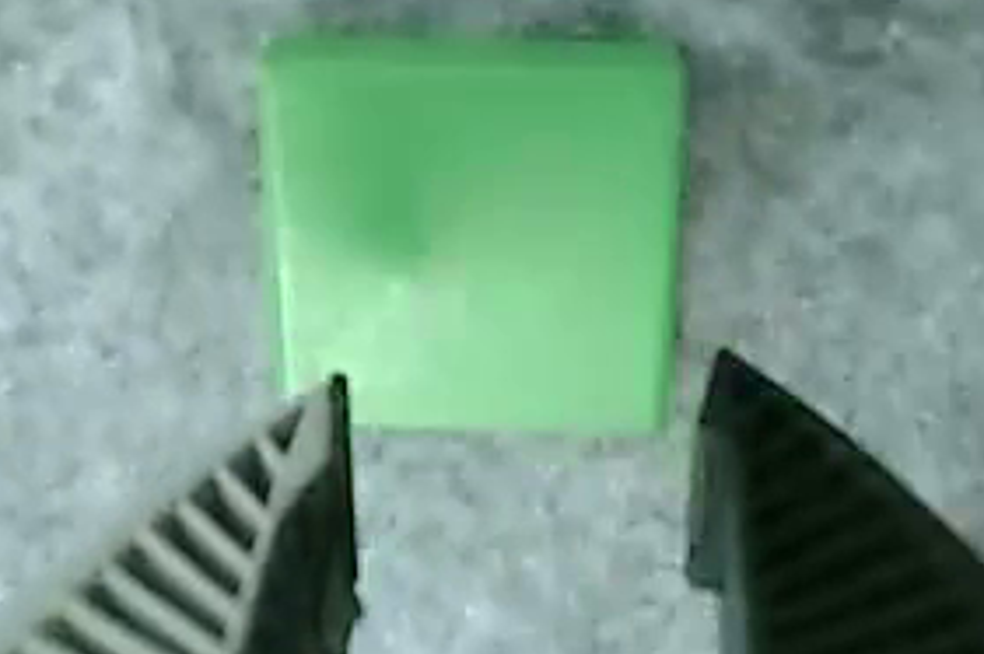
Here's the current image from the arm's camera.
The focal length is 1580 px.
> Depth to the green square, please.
13.7 cm
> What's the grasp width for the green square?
3.6 cm
